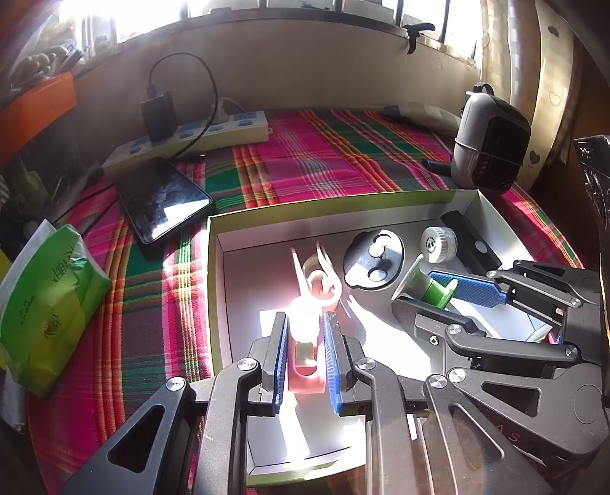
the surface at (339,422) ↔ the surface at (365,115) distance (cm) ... 48.5
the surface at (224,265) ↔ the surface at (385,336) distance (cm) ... 11.5
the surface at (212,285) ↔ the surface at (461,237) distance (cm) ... 17.9
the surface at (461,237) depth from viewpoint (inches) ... 6.1
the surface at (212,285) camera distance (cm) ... 11.6
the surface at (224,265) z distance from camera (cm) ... 15.6
